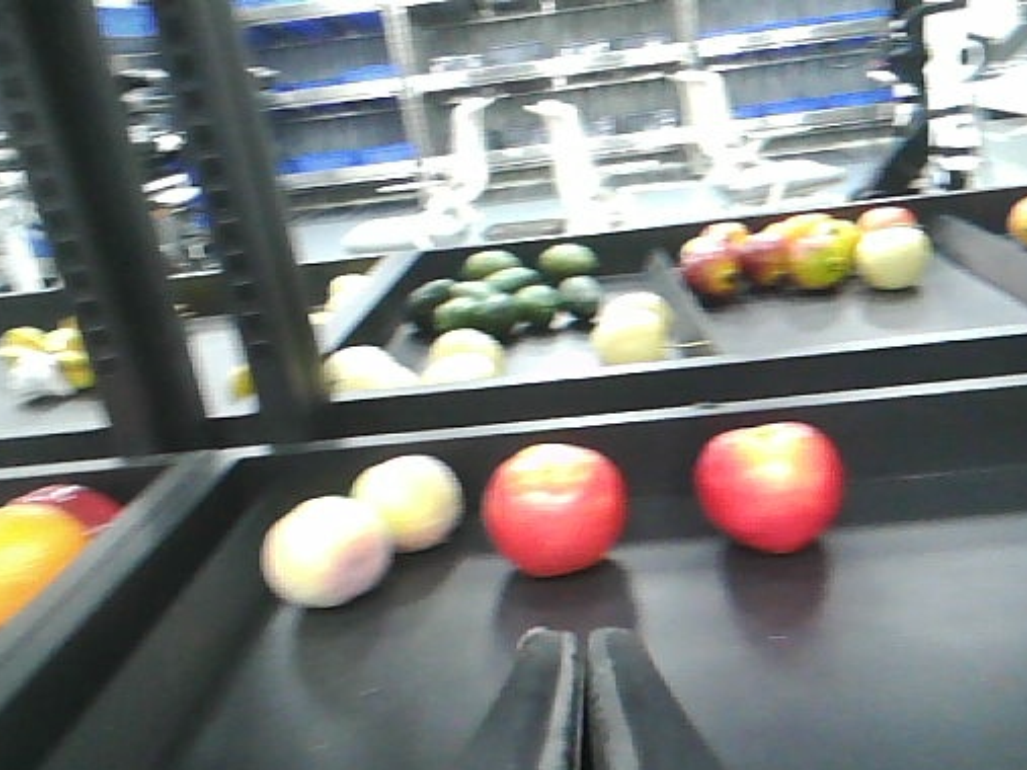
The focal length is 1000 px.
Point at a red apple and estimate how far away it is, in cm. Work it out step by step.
Pixel: (770, 481)
Edges: (699, 500), (843, 478)
Size in the image = √((843 − 699)² + (500 − 478)²) = 146 px
True size ≈ 10.3 cm
Depth = focal length × true size / size in the image = 1000 × 10.3 / 146 = 70.5 cm
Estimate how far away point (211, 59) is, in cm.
74.9
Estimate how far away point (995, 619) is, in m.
0.616
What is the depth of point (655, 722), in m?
0.094
